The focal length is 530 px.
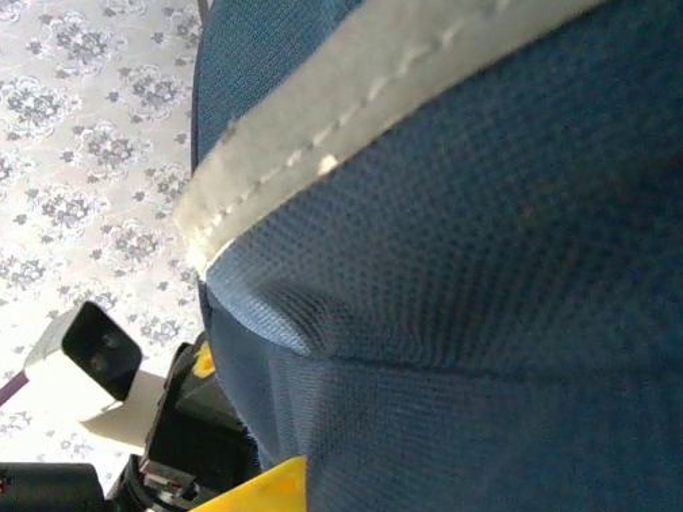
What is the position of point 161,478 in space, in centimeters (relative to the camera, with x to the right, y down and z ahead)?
(-8.2, 10.2, 23.6)

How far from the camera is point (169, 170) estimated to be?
0.66 m

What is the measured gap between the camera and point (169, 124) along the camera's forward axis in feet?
2.12

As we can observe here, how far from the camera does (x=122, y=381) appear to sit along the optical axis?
0.25 meters

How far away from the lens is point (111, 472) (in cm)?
67.0

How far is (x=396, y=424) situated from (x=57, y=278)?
0.65 metres

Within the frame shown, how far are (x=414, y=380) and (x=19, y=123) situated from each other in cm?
64.5

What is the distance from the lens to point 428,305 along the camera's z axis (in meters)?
0.06

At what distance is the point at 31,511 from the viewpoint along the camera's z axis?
253mm

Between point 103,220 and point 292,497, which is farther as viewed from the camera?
point 103,220

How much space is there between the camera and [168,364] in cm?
69.4

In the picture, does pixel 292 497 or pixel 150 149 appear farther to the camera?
pixel 150 149

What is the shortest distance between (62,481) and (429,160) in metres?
0.29

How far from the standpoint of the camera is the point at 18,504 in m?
0.25

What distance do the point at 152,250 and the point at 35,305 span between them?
145 millimetres

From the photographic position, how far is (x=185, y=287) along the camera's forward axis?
2.255 ft

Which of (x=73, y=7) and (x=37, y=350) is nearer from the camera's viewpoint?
(x=37, y=350)

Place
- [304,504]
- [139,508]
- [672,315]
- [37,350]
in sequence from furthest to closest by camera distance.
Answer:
[139,508] > [37,350] > [304,504] > [672,315]

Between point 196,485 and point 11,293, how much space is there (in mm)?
479

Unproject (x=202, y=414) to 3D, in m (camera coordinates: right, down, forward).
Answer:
(-0.067, 0.077, 0.253)

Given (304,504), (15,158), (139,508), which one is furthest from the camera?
(15,158)

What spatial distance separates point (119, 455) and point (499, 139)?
0.74 meters

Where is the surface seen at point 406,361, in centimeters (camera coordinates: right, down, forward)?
(0.8, 1.3, 6.5)
